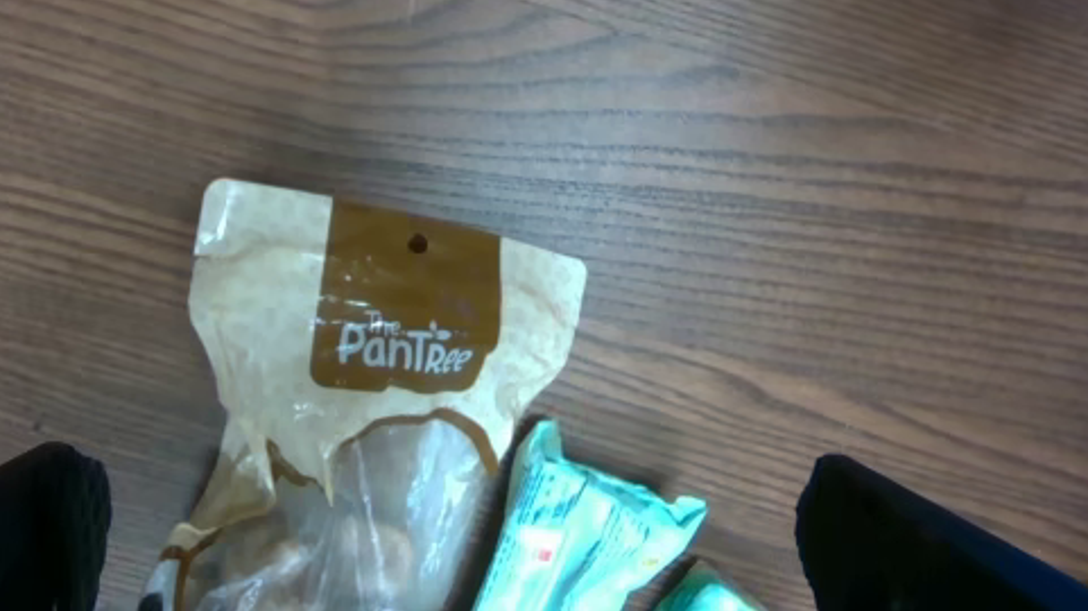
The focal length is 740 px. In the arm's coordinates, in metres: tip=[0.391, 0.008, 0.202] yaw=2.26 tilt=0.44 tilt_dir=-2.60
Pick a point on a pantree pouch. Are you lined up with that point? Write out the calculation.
Pantree pouch: at (385, 320)
Going straight down, the gripper lands at: (408, 317)
Error right in the image ≈ -0.008 m
Error up in the image ≈ -0.001 m
Image right, in the arm's axes = (cos(yaw), sin(yaw)) = (cos(2.26), sin(2.26)) = (-0.636, 0.772)
Image up, in the arm's axes = (-sin(yaw), cos(yaw)) = (-0.772, -0.636)
Move = error right · image right + error up · image up = -0.008 · (-0.636, 0.772) + (-0.001) · (-0.772, -0.636) = (0.006, -0.006) m
New position = tip + move = (0.391, 0.008) + (0.006, -0.006) = (0.397, 0.002) m
Length of the move = √(0.006² + (-0.006)²) = 0.008 m
Lined up (within 0.02 m)? 0.008 < 0.02, so yes
